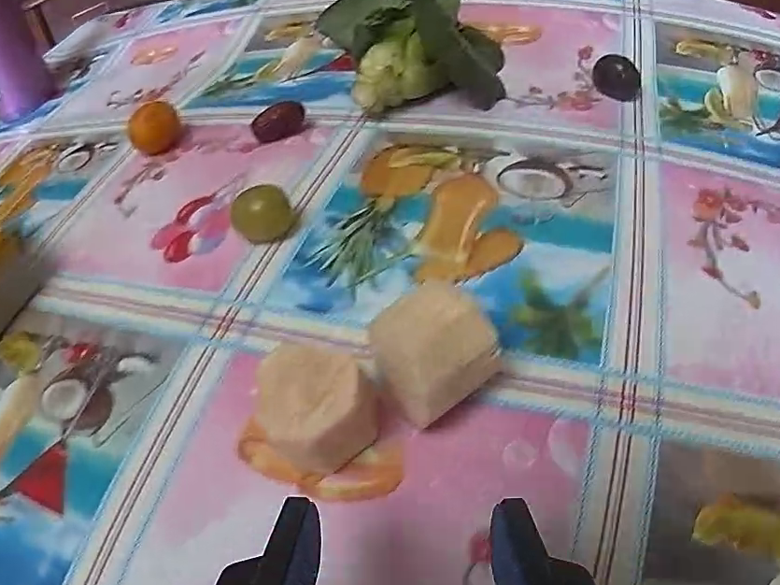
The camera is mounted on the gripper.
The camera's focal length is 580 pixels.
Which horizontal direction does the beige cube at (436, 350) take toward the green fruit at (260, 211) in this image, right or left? left
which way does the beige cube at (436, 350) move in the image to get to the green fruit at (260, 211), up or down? up
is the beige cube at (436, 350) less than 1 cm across no
